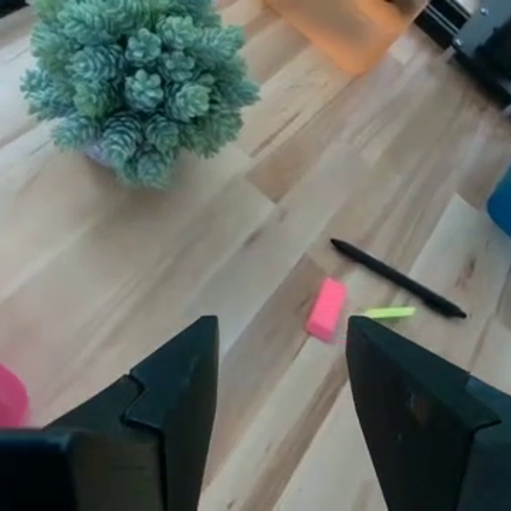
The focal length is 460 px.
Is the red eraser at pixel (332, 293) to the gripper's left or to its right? right
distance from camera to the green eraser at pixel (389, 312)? 38.0 cm
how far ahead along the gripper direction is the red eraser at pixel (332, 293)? 25.5 cm
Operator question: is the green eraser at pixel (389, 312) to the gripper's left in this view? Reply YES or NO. NO
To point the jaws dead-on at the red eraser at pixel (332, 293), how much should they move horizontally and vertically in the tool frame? 5.9 cm to the right / 10.2 cm down
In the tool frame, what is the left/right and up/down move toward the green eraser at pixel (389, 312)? 10.5 cm to the right / 11.6 cm down
